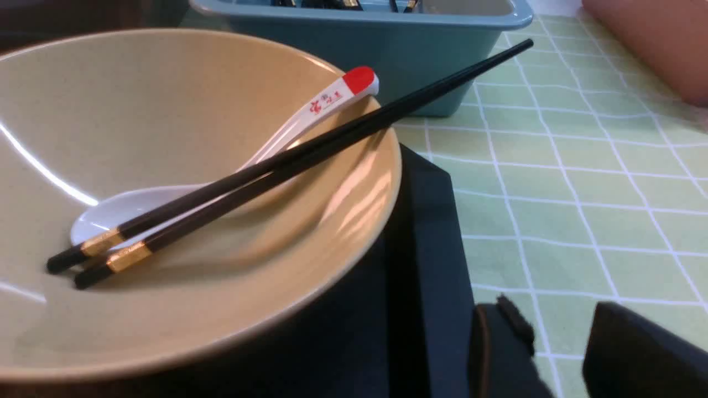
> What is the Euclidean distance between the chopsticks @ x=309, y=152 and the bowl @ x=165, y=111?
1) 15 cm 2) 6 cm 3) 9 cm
3) 9 cm
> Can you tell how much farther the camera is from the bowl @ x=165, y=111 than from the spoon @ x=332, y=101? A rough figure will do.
4 cm
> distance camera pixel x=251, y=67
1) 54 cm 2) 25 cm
2) 25 cm
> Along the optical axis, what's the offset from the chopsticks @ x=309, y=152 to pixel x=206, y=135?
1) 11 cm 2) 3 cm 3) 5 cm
3) 5 cm
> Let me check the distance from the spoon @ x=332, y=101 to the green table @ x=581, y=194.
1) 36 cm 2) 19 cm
2) 19 cm
